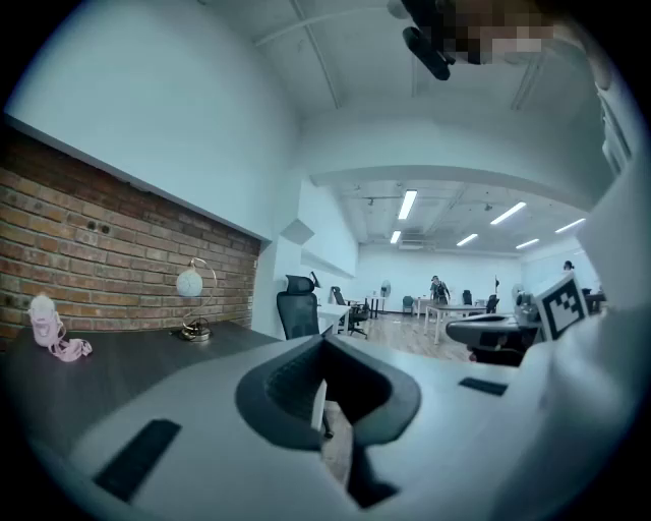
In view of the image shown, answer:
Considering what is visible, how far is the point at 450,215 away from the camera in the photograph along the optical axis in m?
3.472

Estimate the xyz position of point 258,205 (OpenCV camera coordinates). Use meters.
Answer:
(-0.481, -0.416, 1.077)

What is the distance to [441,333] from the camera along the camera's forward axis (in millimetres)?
3005

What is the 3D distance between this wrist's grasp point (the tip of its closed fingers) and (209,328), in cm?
101.6

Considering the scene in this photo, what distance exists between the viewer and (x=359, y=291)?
5.623 metres

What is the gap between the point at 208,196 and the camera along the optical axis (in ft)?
2.248

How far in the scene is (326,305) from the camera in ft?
7.510

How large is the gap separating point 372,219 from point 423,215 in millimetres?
1487

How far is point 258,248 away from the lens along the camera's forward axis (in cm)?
130.0

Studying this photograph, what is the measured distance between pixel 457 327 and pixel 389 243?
5.933m

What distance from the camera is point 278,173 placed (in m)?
1.263

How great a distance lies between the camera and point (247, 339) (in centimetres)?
73.6

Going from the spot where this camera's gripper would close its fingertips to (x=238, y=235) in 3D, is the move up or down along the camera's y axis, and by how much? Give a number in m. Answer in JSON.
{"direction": "up", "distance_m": 0.239}

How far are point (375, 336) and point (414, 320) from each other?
2492 millimetres

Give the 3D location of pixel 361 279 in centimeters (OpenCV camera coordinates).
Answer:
(147.8, 73.7, 569.8)

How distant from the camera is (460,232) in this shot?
173.28 inches

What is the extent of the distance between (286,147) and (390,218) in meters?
3.763

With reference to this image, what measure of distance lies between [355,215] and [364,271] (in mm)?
2416

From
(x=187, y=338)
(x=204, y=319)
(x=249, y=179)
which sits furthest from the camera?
(x=249, y=179)

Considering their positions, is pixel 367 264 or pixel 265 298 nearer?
pixel 265 298

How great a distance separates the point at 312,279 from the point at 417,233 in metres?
4.754

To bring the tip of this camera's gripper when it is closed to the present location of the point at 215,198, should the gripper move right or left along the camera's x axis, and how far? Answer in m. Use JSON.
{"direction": "left", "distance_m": 0.613}

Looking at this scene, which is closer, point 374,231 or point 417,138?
point 417,138

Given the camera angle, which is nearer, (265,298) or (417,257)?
(265,298)

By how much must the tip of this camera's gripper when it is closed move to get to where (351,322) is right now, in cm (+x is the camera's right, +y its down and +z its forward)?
(58.6, 123.2, 290.4)

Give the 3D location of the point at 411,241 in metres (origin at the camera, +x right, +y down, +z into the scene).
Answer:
(3.343, -0.690, 5.295)

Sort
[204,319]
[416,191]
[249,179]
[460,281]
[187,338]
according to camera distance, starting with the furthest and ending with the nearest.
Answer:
[460,281] → [416,191] → [249,179] → [204,319] → [187,338]
